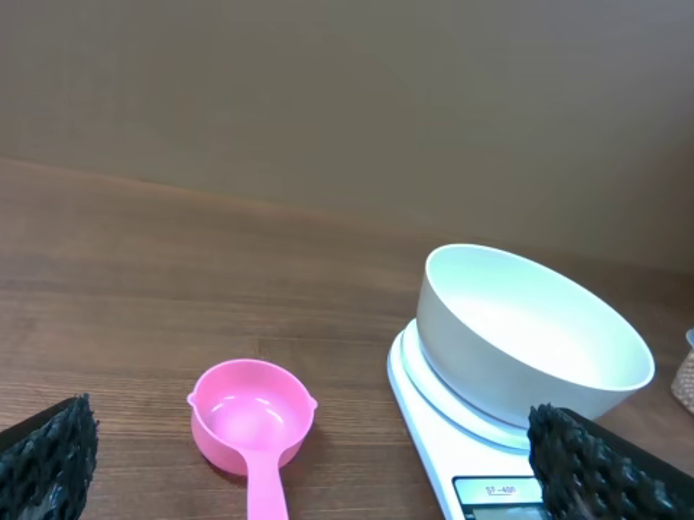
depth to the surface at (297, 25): 519 mm
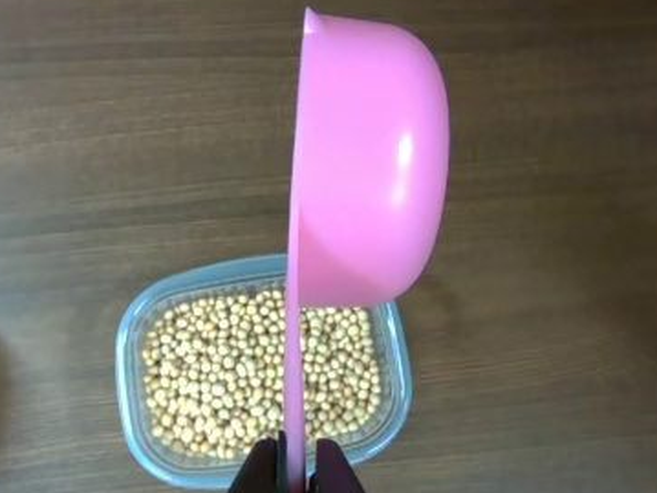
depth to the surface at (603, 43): 476 mm
